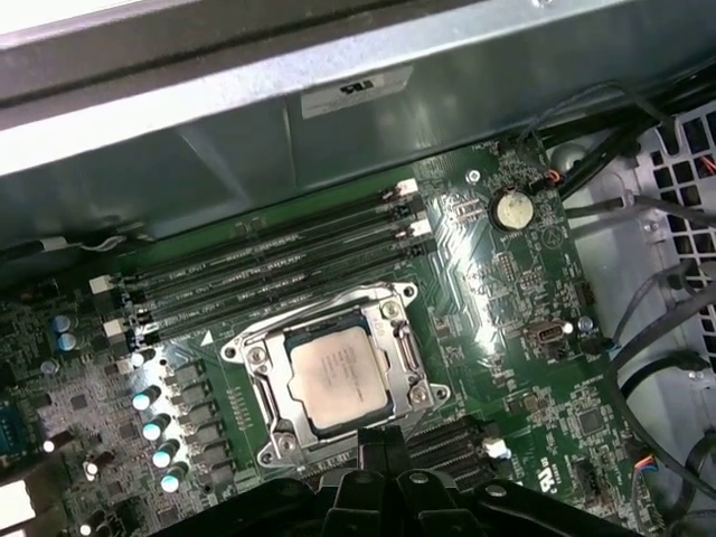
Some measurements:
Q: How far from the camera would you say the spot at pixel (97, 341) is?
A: about 21.2 centimetres
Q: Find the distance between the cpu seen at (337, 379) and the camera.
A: about 21.6 centimetres
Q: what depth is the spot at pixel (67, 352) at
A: about 21.0 centimetres
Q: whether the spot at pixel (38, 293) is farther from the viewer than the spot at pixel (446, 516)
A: yes
